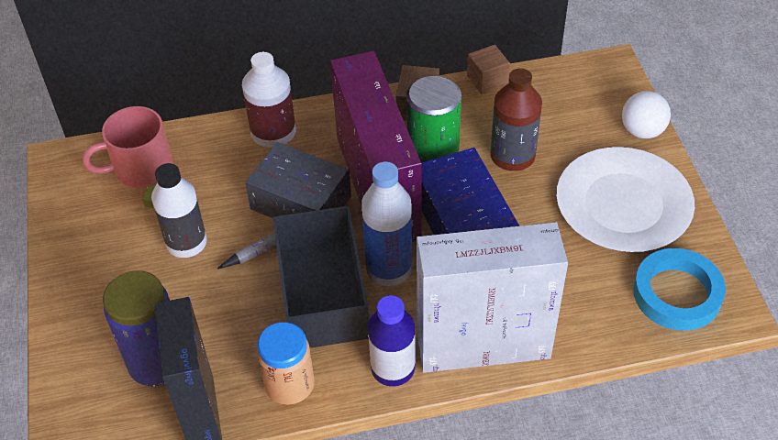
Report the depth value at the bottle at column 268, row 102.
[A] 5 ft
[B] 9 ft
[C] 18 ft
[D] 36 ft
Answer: A
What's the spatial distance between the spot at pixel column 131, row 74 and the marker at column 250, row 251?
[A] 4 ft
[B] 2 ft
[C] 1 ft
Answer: B
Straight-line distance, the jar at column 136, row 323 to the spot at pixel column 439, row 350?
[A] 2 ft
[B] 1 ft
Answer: B
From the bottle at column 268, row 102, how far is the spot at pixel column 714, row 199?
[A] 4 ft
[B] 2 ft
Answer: A
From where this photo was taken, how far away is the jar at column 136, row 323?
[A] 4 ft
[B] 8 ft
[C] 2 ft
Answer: A
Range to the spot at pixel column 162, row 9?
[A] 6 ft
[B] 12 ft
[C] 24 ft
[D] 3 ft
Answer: A
